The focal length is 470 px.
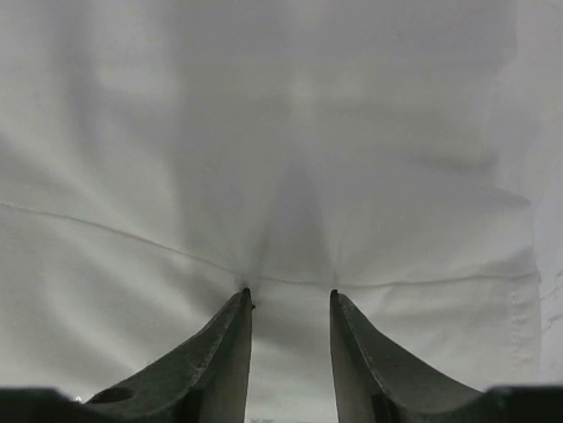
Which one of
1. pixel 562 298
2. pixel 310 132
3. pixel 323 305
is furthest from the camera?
pixel 562 298

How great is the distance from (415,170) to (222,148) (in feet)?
0.22

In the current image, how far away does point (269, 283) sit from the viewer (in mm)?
172

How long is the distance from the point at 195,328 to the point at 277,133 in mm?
79

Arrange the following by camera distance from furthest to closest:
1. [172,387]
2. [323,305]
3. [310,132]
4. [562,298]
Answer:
[562,298], [323,305], [310,132], [172,387]

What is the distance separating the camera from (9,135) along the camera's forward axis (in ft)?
0.41

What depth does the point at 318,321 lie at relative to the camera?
0.605 feet

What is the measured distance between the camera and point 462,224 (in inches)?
6.98

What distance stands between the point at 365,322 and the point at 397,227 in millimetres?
64

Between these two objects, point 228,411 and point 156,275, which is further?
point 156,275

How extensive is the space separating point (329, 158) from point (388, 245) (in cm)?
4.5

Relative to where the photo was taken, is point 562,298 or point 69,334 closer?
point 69,334

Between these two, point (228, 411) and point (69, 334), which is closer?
point (228, 411)

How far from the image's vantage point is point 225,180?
0.485ft

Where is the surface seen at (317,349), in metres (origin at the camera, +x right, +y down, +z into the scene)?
(0.015, 0.057, 0.191)

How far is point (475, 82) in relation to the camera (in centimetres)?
15.0

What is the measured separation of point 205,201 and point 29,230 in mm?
54

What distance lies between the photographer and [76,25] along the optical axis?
0.379 feet

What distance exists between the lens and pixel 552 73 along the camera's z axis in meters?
0.16

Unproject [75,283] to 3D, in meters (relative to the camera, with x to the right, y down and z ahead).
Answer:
(-0.068, 0.024, 0.155)

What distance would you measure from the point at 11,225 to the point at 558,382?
296mm

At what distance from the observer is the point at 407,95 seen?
5.75 inches

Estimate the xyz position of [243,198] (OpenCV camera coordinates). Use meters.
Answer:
(-0.012, -0.004, 0.152)
